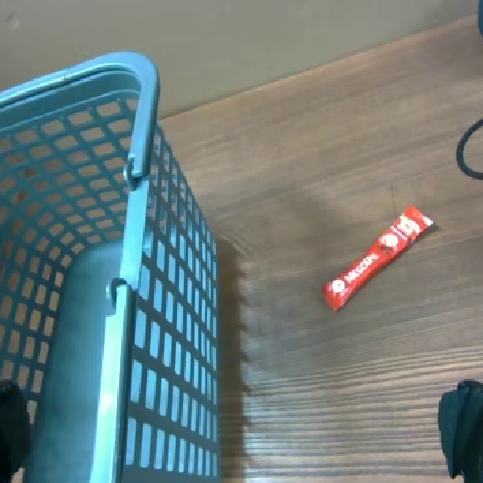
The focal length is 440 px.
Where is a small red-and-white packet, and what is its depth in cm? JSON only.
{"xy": [411, 224], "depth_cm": 52.2}
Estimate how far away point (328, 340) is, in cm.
50.0
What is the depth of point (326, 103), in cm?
68.6
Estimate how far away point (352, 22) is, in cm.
67.7
